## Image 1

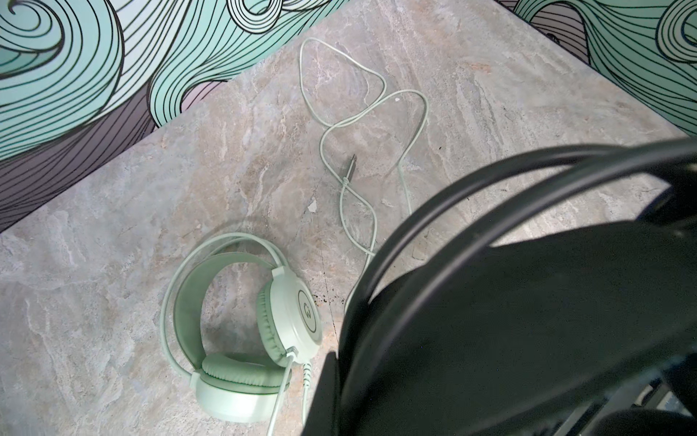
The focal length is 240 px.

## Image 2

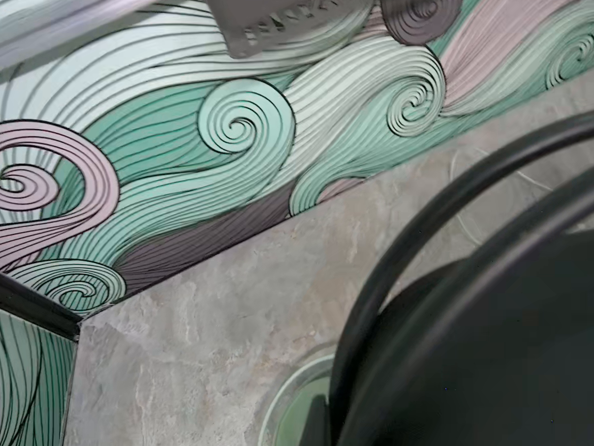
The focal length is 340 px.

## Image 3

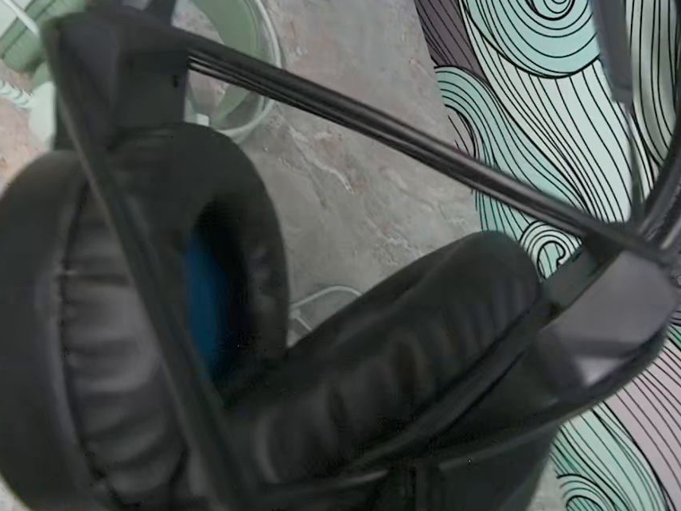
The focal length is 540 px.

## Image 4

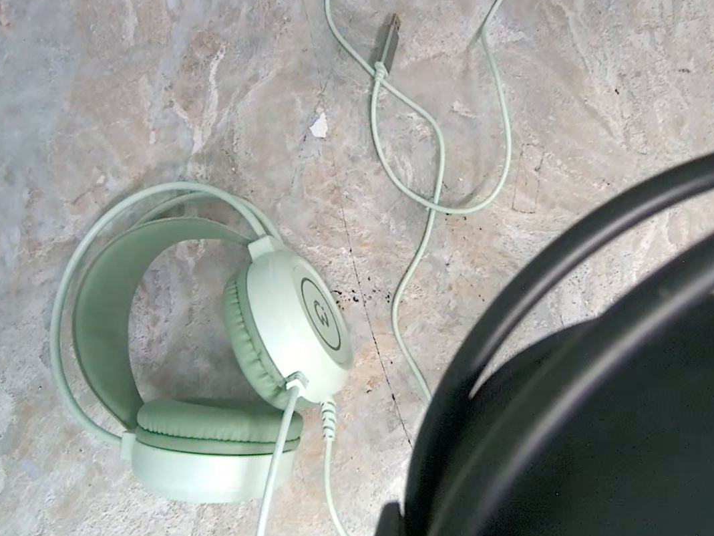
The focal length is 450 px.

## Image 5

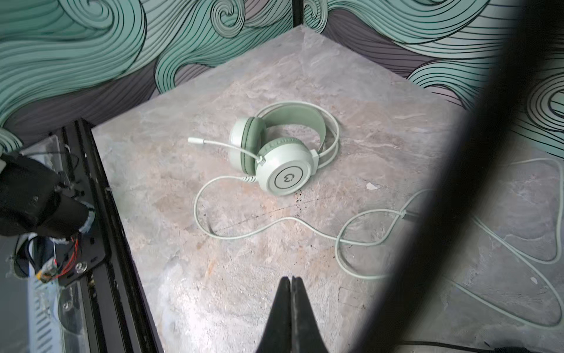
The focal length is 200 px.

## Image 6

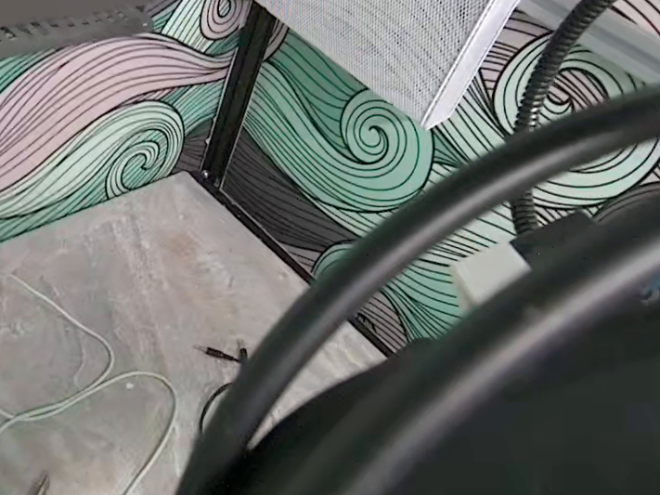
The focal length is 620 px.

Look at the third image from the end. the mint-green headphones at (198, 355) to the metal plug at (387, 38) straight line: 289 millimeters
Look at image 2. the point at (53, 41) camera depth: 380 millimeters
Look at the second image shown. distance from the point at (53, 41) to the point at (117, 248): 333 millimeters
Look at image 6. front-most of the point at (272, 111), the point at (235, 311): the point at (235, 311)
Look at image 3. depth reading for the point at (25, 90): 408 millimeters
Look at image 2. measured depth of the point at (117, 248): 629 millimeters
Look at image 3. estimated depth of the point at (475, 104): 683 millimeters
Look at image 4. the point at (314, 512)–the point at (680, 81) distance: 443 millimeters
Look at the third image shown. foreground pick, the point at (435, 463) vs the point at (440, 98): the point at (435, 463)
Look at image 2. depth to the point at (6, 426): 542 millimeters
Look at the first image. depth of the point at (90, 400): 341 millimeters
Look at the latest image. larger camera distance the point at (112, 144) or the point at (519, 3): the point at (112, 144)
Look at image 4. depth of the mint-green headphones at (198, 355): 382 millimeters
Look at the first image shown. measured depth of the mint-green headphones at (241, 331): 357 millimeters
